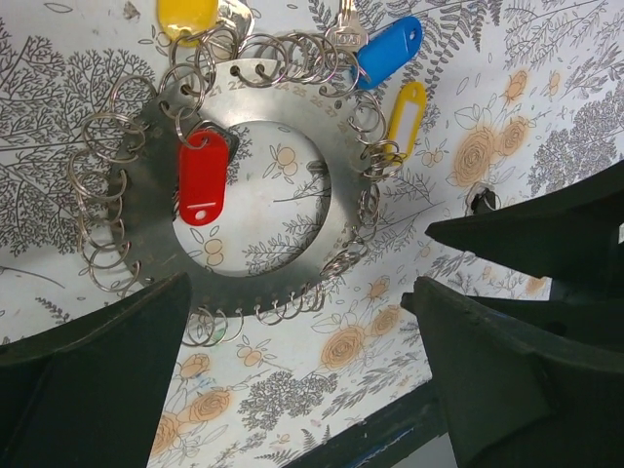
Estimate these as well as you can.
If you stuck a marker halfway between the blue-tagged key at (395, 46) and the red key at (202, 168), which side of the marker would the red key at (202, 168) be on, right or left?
Left.
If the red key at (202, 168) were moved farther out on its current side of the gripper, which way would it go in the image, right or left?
Left.
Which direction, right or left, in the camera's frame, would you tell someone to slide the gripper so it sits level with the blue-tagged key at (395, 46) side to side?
Right.
